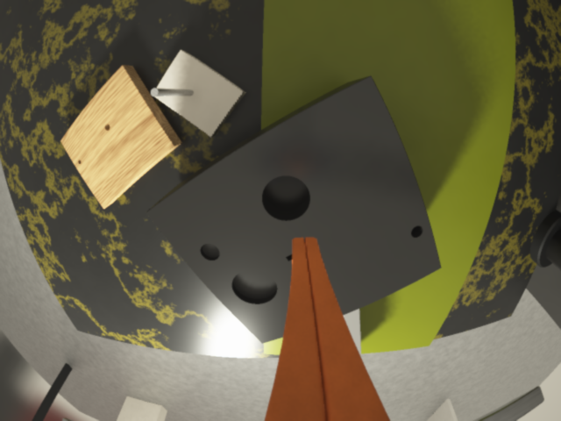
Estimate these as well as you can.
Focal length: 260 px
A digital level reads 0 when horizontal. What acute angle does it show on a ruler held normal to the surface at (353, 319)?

90 deg

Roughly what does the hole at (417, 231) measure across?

1.0 cm

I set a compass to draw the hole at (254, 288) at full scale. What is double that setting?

3.7 cm

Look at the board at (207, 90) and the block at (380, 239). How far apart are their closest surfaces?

1.8 cm

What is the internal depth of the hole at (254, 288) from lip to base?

0.6 cm

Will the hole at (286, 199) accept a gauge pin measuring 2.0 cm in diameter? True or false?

True

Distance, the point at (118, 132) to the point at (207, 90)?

9.5 cm

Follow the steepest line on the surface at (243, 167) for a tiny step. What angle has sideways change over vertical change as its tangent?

90 deg

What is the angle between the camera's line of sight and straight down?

24 deg

